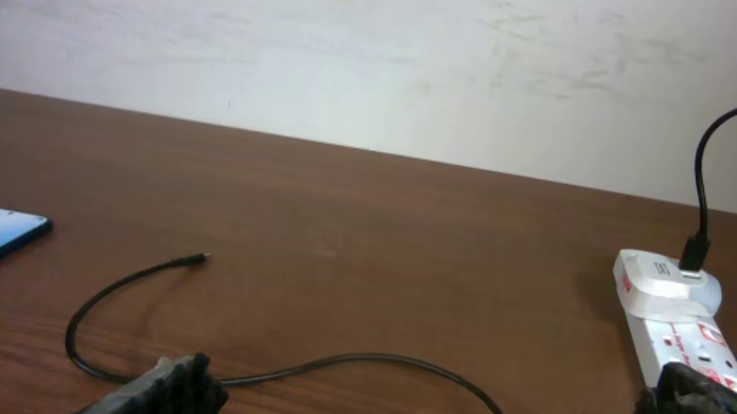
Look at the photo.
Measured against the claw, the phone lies left.
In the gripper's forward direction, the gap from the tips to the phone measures 262mm.
